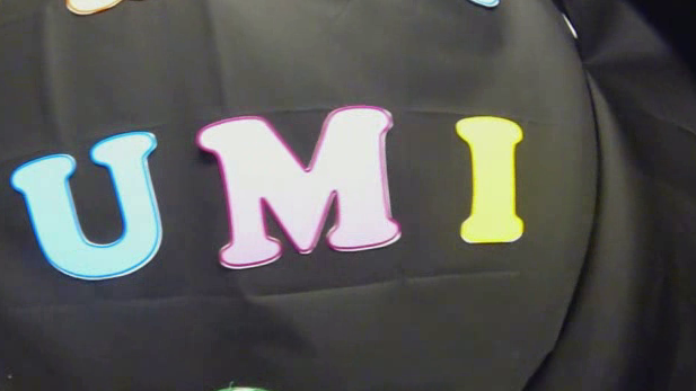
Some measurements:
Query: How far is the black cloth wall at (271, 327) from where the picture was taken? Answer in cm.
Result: 73.3 centimeters
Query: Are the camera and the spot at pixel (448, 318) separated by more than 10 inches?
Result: Yep
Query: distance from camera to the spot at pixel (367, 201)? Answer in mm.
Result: 761 millimeters
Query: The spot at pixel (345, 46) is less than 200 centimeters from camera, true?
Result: Yep
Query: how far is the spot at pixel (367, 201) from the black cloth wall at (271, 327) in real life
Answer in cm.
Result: 36.8 centimeters
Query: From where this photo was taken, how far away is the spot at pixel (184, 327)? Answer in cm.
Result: 69.0 centimeters
